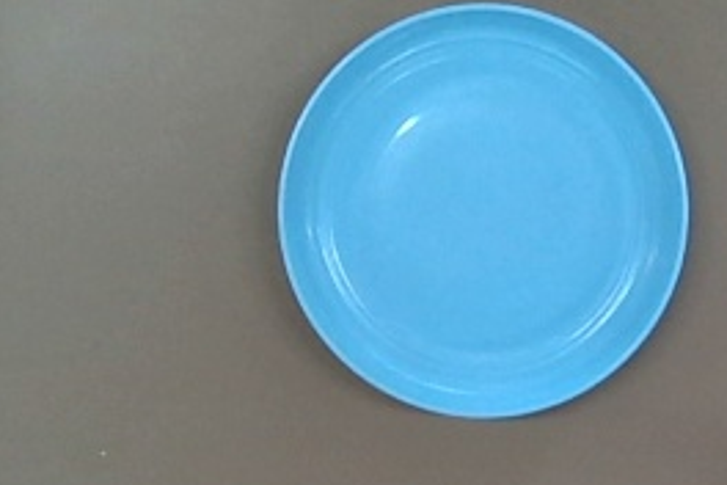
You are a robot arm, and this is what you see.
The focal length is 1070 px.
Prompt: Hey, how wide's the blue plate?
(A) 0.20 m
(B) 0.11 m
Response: A

